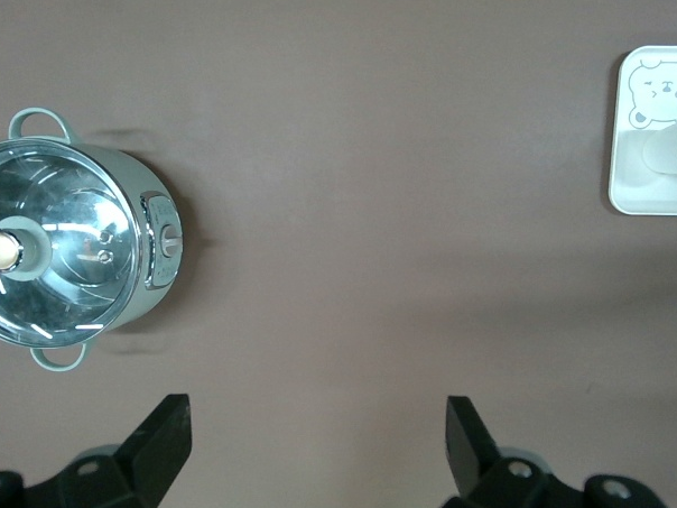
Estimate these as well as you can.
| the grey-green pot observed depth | 57.0 centimetres |
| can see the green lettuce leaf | False |
